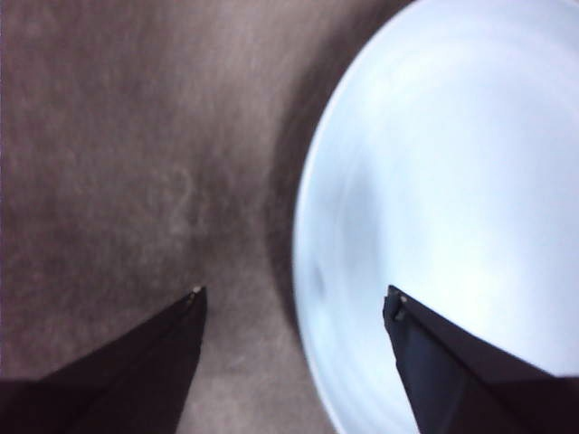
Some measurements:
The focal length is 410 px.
Q: How far does the surface at (308, 333) sit from the surface at (445, 165)?
A. 15.3 centimetres
B. 8.8 centimetres
C. 26.8 centimetres
D. 5.0 centimetres
A: B
Q: Out of the surface at (181, 95) and the surface at (445, 165), which one is the farther away?
A. the surface at (445, 165)
B. the surface at (181, 95)
A: A
Q: I'd like to know which is nearer the camera: the surface at (308, 333) or the surface at (411, 401).
A. the surface at (411, 401)
B. the surface at (308, 333)
A: A
Q: Depth check: which is nearer the camera, the surface at (556, 76) or the surface at (314, 83)?
A. the surface at (314, 83)
B. the surface at (556, 76)
A: A
Q: Estimate the distance from the camera to the surface at (447, 80).
A. 7.7 centimetres
B. 36.6 centimetres
C. 80.0 centimetres
D. 16.7 centimetres
A: D
Q: Estimate the true distance between the surface at (556, 76) and the surface at (411, 401).
A. 15.5 centimetres
B. 5.5 centimetres
C. 3.2 centimetres
D. 9.2 centimetres
A: A
